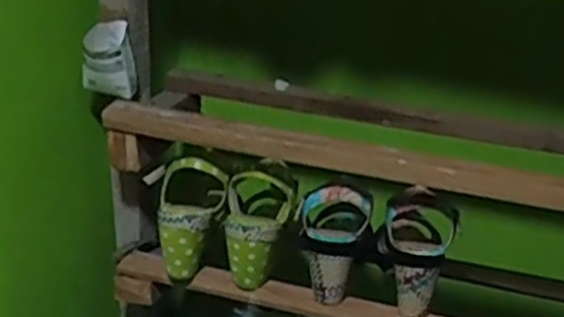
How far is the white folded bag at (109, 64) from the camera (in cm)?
83.5
